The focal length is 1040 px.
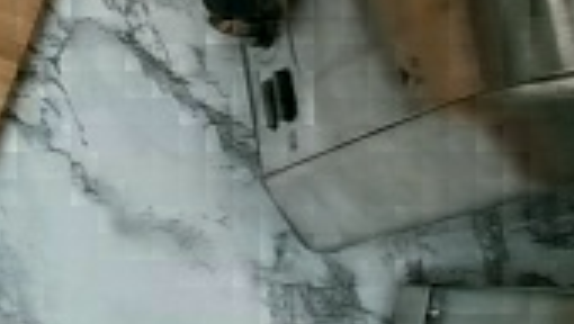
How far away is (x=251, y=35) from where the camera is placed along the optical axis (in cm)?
32.5

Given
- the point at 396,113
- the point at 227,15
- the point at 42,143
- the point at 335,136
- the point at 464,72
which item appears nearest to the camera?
the point at 464,72

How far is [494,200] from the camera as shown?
24.3cm

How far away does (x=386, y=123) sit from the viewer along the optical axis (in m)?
0.253

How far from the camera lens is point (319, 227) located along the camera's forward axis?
325 millimetres

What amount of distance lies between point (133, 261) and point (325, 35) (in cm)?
11.9

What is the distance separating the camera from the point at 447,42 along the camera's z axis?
228 mm

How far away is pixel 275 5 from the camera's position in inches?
12.22

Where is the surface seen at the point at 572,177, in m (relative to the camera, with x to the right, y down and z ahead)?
(0.061, 0.003, 0.230)

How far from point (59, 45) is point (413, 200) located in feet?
0.508

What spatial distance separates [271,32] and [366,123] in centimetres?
6.9

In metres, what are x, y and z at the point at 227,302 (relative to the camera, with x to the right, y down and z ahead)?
(-0.020, 0.048, 0.364)

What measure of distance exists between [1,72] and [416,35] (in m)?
0.156

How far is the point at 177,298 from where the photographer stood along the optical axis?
1.178 ft

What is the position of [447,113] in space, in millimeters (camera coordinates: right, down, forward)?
(35, -11, 232)

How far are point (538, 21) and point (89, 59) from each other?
0.189m

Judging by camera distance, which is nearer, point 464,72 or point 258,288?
point 464,72

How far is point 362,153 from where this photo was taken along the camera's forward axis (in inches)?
10.60

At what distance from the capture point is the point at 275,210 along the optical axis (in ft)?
1.226

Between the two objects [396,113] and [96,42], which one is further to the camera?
[96,42]

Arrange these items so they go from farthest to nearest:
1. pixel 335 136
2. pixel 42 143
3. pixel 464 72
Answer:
1. pixel 42 143
2. pixel 335 136
3. pixel 464 72

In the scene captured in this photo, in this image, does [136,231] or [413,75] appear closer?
[413,75]

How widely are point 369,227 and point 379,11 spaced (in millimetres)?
71
